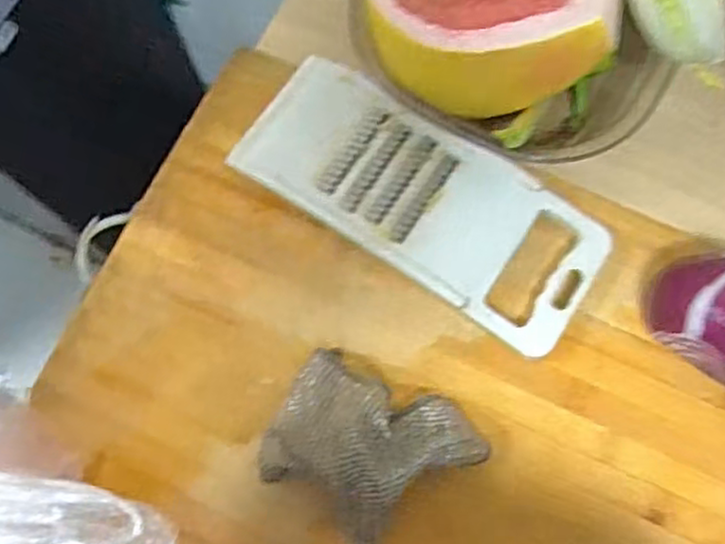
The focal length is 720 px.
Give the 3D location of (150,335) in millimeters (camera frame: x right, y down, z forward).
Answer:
(-142, 42, 494)

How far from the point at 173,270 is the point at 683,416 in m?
0.356

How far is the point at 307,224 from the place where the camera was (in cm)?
50.9

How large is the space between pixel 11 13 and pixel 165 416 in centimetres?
48.4

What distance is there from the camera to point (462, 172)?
1.612 ft

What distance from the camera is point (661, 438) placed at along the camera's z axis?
0.465m

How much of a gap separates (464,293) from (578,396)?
102 millimetres

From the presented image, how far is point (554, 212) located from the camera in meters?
0.486

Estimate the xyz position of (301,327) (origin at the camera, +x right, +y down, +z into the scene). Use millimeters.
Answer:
(-41, 37, 492)

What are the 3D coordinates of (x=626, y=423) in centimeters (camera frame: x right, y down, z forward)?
(17.4, 10.0, 46.8)

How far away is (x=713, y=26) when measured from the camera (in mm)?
427

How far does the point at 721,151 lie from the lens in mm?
530

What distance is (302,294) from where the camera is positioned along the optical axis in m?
0.498

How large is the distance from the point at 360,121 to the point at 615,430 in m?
0.270

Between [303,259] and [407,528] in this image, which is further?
[303,259]

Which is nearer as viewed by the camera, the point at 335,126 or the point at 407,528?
the point at 407,528

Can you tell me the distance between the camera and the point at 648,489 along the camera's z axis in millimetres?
453

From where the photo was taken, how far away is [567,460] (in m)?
0.463

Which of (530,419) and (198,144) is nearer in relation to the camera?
(530,419)

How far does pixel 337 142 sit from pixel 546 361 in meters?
0.207

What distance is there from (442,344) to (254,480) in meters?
0.149
